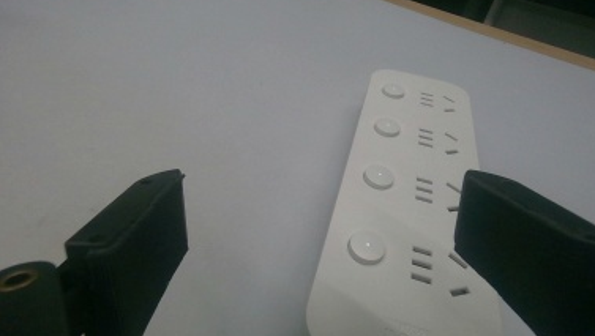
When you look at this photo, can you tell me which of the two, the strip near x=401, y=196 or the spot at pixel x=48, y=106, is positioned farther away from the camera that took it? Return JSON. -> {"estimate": "spot at pixel x=48, y=106"}
